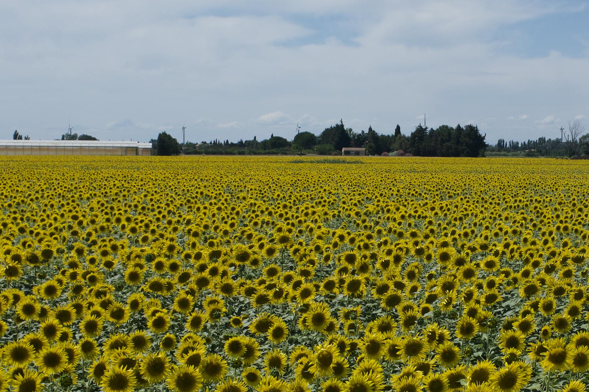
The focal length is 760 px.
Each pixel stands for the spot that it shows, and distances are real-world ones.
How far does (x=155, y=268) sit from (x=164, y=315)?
3.24m

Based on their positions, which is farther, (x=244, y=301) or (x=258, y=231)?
(x=258, y=231)

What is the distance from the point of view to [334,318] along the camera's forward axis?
8.32m

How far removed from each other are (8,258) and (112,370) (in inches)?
235

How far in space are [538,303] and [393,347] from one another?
250 centimetres

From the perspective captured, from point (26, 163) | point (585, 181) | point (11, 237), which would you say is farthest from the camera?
point (26, 163)

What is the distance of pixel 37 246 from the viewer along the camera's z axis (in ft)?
42.1

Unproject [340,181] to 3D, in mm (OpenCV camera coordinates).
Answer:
(2126, -630, 34827)

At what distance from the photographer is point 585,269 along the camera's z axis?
11481 mm

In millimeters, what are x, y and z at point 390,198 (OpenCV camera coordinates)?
(2956, 92, 23166)

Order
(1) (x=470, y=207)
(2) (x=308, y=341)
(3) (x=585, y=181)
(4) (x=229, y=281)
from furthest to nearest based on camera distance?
(3) (x=585, y=181)
(1) (x=470, y=207)
(4) (x=229, y=281)
(2) (x=308, y=341)

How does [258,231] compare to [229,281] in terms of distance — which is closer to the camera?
[229,281]

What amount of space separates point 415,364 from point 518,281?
4.42 meters

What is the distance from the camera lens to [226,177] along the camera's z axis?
3899 cm

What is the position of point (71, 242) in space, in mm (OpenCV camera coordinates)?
(-4140, 935, 15378)

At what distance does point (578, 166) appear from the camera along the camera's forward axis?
6253cm

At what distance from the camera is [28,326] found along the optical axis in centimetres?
906

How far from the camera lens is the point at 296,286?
31.4 ft

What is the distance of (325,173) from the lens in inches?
1693

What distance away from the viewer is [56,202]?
2294cm

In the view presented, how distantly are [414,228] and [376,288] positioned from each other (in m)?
7.06

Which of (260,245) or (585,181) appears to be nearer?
(260,245)

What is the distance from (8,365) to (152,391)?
1.12m
